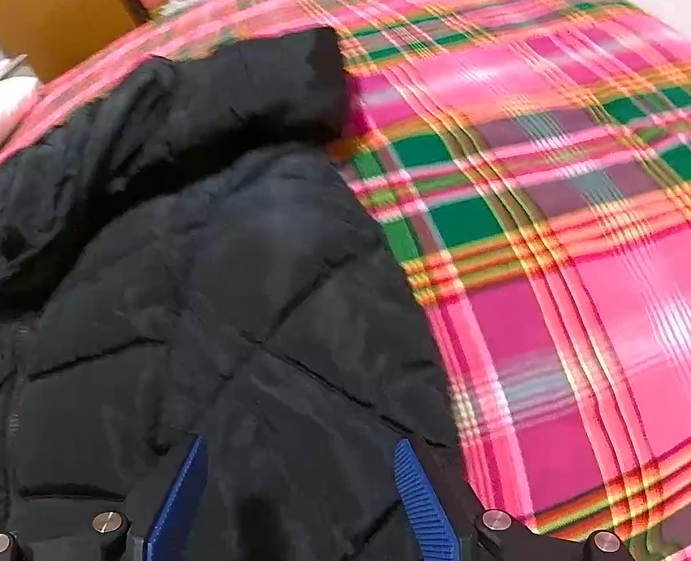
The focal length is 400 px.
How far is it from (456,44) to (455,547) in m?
0.44

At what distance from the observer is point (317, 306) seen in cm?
17.1

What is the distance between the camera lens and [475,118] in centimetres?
28.1

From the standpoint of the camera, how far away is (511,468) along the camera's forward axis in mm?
147

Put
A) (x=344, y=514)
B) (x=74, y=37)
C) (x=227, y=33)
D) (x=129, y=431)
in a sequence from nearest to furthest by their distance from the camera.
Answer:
(x=344, y=514), (x=129, y=431), (x=227, y=33), (x=74, y=37)

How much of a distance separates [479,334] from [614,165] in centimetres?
17.0

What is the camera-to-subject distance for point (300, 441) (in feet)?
0.45

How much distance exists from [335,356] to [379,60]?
0.35 m

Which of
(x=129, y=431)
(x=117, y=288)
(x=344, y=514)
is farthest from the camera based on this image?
(x=117, y=288)

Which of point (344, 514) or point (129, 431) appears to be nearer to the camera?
point (344, 514)

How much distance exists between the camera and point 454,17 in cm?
41.0

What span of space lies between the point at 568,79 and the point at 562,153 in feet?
0.39

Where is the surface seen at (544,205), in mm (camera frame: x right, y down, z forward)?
(121, -49, 218)

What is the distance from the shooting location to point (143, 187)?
26.3 centimetres

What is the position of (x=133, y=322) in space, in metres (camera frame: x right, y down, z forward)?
(-0.115, 0.020, 0.194)

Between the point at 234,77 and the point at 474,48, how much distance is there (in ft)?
0.82

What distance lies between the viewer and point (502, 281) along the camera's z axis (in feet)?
0.65

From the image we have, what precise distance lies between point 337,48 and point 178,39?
1.980 ft

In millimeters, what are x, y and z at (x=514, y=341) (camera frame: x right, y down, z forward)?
(82, 27, 178)

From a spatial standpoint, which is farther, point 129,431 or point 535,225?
point 535,225

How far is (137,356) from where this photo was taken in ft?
0.60

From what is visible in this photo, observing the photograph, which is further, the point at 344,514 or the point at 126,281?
the point at 126,281

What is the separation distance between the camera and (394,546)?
0.11 m
